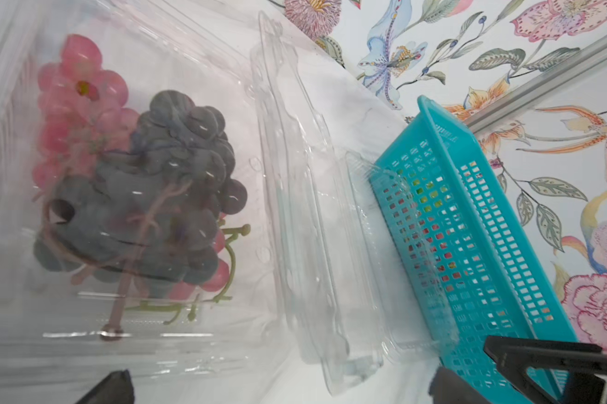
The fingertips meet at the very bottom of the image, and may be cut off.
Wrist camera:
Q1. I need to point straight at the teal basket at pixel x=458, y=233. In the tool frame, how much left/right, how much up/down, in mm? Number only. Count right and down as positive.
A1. (+181, +75)

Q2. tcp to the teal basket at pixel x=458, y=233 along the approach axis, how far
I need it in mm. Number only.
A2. 216

